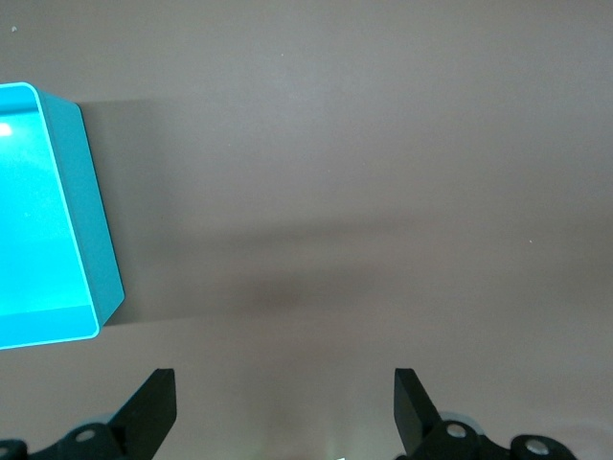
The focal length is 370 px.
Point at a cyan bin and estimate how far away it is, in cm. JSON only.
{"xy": [60, 282], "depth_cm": 57.7}
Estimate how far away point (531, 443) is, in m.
0.096
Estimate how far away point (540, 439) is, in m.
0.097
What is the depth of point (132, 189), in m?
0.545
